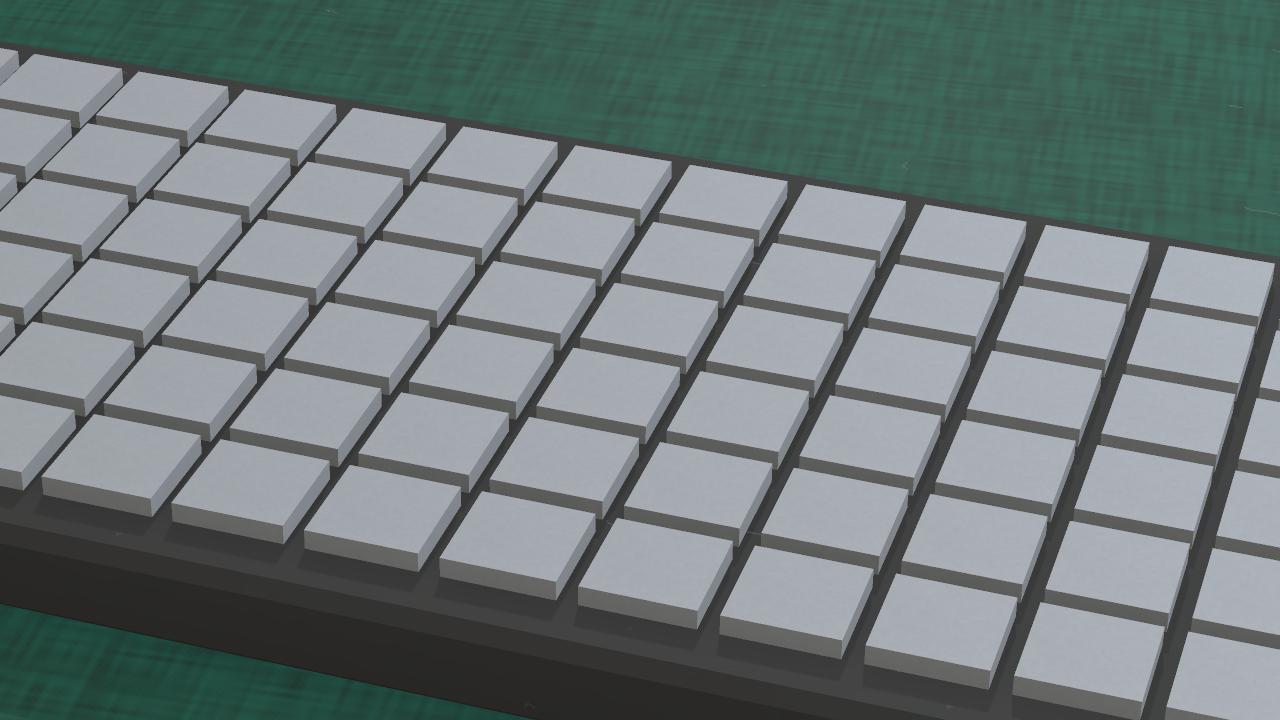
- proximity winner the spot at (x=824, y=589) vs the spot at (x=381, y=35): spot at (x=824, y=589)
- estimated depth of the spot at (x=228, y=363) (centimeters): 46
- 3D dist the spot at (x=824, y=589) to the spot at (x=767, y=196) (centimeters): 10
- lens-to-spot at (x=785, y=436) distance (centimeters): 44
- distance from camera to the spot at (x=740, y=95) (centimeters): 56
- the spot at (x=653, y=669) camera distance (centimeters): 41
